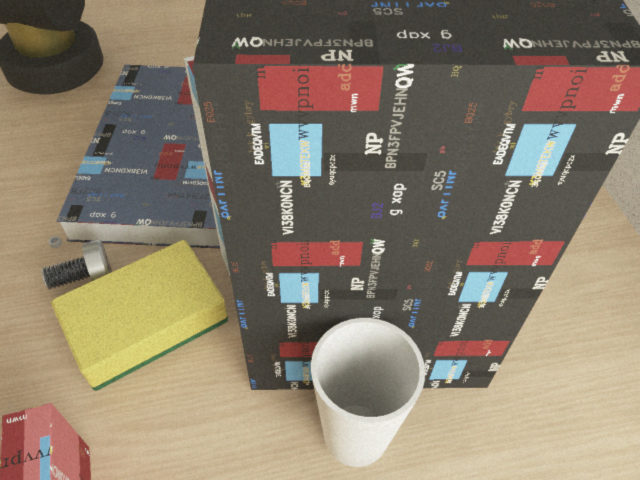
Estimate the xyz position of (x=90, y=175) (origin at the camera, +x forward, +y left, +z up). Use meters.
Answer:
(0.539, 0.214, 0.060)

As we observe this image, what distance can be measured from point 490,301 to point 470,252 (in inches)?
2.10

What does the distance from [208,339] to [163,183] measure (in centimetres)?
15.8

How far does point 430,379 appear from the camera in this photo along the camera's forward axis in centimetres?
43.0

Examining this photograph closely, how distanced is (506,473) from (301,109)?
0.31 m

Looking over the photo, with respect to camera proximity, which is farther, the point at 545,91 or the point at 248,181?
the point at 248,181

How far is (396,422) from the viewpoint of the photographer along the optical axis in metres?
0.33

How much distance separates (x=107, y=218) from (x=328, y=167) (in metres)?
0.31

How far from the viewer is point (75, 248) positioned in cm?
52.1

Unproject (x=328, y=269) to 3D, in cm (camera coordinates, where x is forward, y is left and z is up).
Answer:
(31.9, -0.5, -1.6)

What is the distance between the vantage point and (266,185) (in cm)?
26.7

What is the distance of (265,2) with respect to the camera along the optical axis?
0.24 meters

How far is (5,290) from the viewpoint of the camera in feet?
1.61

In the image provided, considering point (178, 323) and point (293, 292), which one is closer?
point (293, 292)

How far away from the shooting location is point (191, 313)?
1.453 feet

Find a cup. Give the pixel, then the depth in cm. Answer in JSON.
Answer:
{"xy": [364, 386], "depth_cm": 40.9}

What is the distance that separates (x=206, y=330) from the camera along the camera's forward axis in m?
0.47

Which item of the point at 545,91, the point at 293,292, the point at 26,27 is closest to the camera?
the point at 545,91

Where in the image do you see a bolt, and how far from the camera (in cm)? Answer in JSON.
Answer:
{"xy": [79, 268], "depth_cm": 47.7}
